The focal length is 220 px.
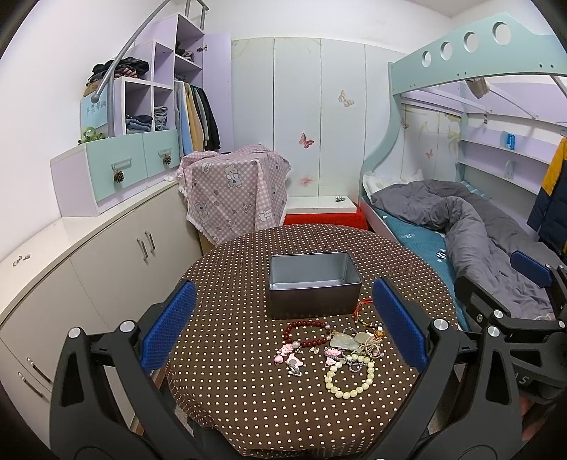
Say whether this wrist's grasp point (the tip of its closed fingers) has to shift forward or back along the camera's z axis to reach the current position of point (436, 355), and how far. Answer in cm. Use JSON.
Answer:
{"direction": "back", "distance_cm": 8.3}

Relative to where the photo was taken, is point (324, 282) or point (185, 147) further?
point (185, 147)

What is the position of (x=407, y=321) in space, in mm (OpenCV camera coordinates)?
(49, 41, 71)

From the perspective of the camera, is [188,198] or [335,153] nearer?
[188,198]

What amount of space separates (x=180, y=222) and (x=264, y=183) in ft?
1.67

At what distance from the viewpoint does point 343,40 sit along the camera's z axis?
1351mm

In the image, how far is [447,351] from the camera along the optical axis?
0.05m

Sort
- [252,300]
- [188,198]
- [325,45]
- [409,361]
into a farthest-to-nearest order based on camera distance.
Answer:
[325,45]
[188,198]
[252,300]
[409,361]

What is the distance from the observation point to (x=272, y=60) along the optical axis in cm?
145.4

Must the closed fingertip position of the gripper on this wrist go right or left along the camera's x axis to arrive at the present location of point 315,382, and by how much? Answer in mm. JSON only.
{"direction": "right", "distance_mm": 39}

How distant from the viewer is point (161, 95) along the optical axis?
1.05 m

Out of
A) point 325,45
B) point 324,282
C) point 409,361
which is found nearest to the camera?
point 409,361

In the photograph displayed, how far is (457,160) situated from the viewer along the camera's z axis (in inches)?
65.95

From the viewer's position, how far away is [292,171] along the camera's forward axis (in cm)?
183.3

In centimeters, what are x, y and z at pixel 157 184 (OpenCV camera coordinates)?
(-66.8, -18.6, 100.6)

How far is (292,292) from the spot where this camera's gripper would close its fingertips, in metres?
0.19

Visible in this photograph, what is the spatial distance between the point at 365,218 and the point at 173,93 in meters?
1.63

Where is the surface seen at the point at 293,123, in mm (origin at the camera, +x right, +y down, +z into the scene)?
(73, -788, 1675)

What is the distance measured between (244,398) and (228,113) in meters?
1.79

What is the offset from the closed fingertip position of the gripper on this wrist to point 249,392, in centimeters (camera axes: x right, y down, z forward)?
(-4.3, 17.8, 7.5)

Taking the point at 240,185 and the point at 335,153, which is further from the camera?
the point at 335,153

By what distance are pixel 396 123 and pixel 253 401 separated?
2019mm

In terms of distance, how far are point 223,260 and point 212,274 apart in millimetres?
55

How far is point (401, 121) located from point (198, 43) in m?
1.88

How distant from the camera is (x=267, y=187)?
117.5 cm

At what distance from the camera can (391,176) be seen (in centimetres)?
179.3

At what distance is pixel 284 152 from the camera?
1.77 m
